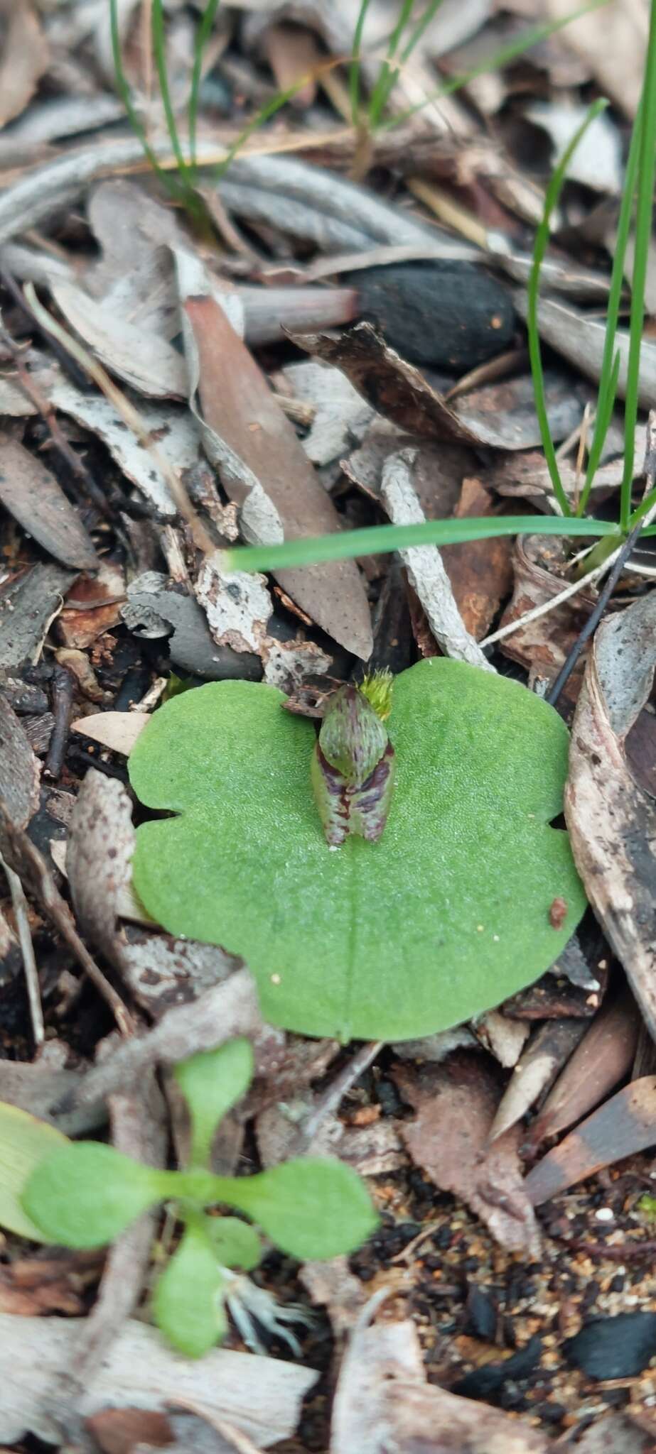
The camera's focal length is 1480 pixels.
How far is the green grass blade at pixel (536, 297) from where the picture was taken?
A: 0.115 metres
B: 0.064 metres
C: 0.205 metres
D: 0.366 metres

A: 0.115 metres

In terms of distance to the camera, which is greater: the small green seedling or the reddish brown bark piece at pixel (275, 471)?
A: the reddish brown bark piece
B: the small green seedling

A: the reddish brown bark piece

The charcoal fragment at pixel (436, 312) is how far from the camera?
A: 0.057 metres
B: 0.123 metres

B: 0.123 metres

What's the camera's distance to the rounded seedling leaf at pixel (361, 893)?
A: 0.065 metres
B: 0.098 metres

B: 0.098 metres

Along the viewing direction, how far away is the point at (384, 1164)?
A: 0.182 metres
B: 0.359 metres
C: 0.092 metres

C: 0.092 metres

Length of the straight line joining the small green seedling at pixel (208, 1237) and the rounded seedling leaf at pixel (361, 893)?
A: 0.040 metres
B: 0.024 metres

B: 0.024 metres

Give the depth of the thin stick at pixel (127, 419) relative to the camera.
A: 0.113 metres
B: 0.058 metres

A: 0.113 metres

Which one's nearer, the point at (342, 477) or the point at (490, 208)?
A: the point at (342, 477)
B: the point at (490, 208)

A: the point at (342, 477)

